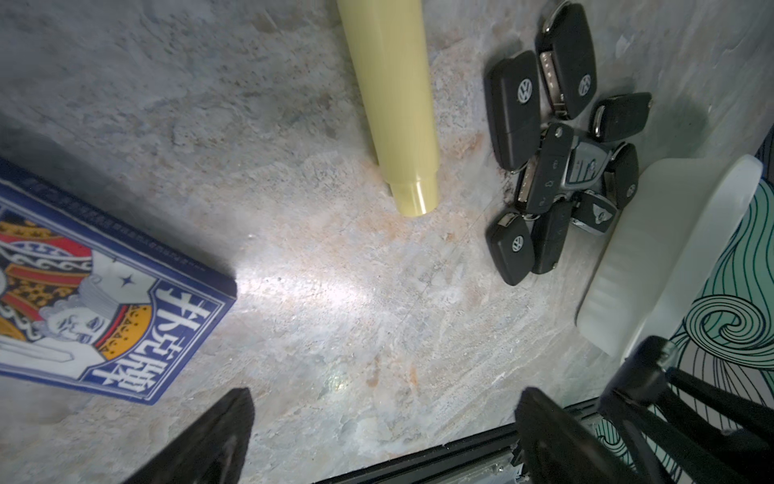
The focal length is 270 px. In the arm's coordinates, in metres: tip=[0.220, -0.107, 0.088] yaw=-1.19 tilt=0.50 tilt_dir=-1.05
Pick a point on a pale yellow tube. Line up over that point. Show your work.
Pale yellow tube: at (383, 24)
Going straight down, the gripper lands at: (317, 287)
Offset right in the picture ≈ 0.027 m
Offset up in the picture ≈ 0.116 m
Picture right, in the arm's axes = (cos(yaw), sin(yaw)) = (cos(-1.19), sin(-1.19)) = (0.372, -0.928)
Picture up, in the arm's axes = (-sin(yaw), cos(yaw)) = (0.928, 0.372)
Move = offset right * picture right + offset up * picture up = 0.027 * (0.372, -0.928) + 0.116 * (0.928, 0.372) = (0.118, 0.018) m
Target = tip + move = (0.220, -0.107) + (0.118, 0.018) = (0.338, -0.089) m
Length of the move = sqrt(0.118^2 + 0.018^2) = 0.119 m
Already lined up (within 0.02 m)? 0.119 >= 0.02, so no
